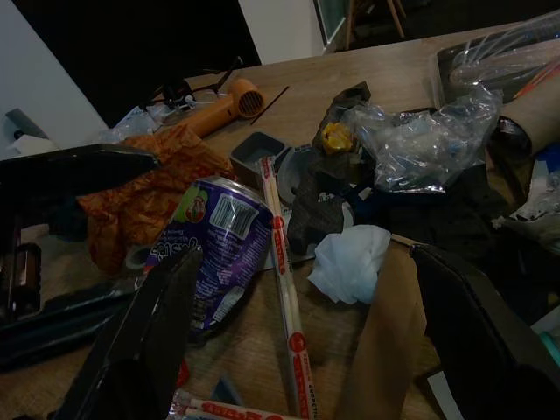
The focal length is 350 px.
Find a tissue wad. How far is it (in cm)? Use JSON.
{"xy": [349, 263], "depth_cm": 19.0}
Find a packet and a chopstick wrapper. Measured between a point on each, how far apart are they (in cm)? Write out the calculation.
Packet: at (210, 245), depth ≈ 21.6 cm
Chopstick wrapper: at (285, 288), depth ≈ 22.1 cm
Difference across the image ≈ 5.4 cm
Depth difference = 22.1 - 21.6 = 0.5 cm
Distance = sqrt(difference across the image^2 + depth difference^2) = sqrt(5.4^2 + 0.5^2) = 5.4 cm
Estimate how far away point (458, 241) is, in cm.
18.8
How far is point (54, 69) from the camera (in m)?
0.794
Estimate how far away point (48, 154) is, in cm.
15.5
